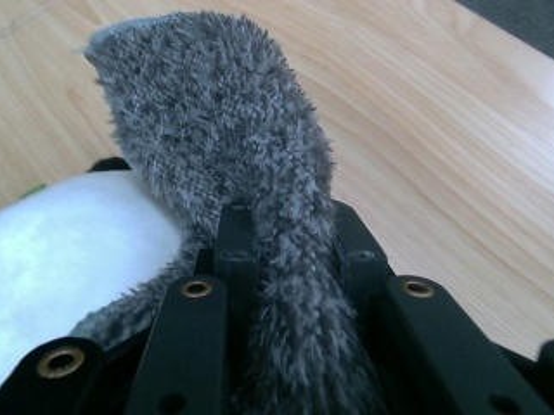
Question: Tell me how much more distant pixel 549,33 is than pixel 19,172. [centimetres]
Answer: 81.4 centimetres

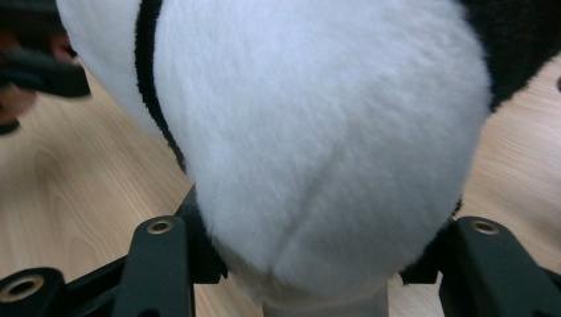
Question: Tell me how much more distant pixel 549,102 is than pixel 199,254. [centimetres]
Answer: 15.6 centimetres

